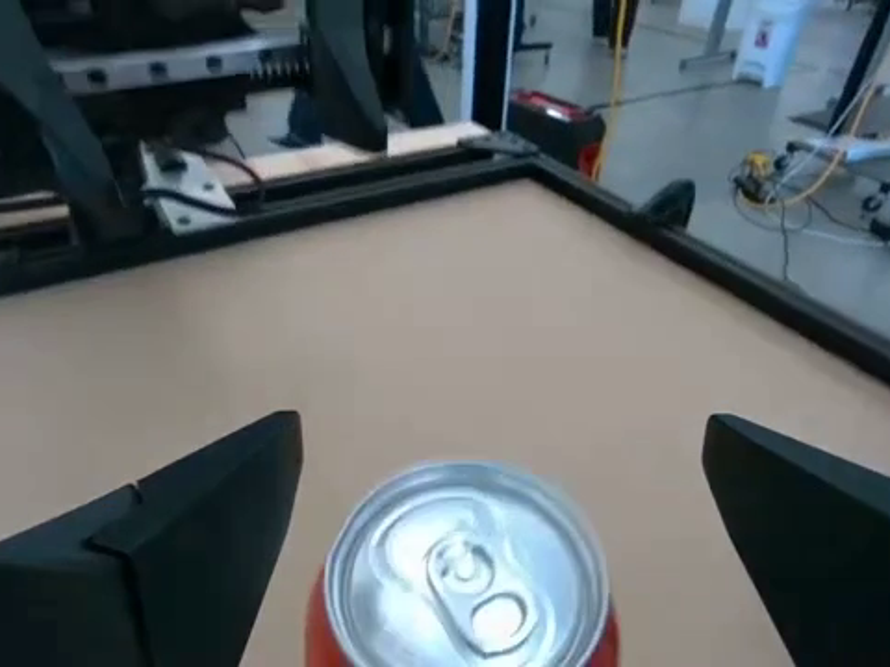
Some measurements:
up/down move to align with the canned beverage (tool frame): 23 millimetres down
the canned beverage lateral position vs fingertips: 9 millimetres to the left
